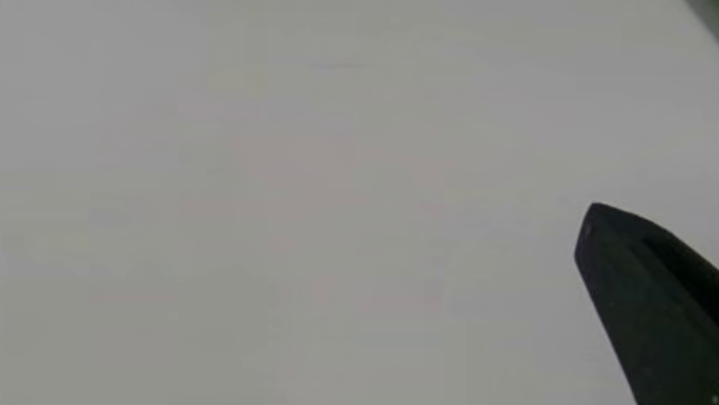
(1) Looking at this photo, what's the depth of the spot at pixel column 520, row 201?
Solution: The depth is 10.9 inches.
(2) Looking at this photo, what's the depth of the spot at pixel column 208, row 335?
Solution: The depth is 8.8 inches.
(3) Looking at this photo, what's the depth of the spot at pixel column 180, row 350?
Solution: The depth is 8.6 inches.
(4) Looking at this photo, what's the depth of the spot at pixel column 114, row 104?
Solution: The depth is 11.5 inches.
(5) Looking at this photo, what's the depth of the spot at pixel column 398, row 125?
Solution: The depth is 11.8 inches.
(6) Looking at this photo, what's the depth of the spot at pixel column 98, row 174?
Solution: The depth is 10.5 inches.
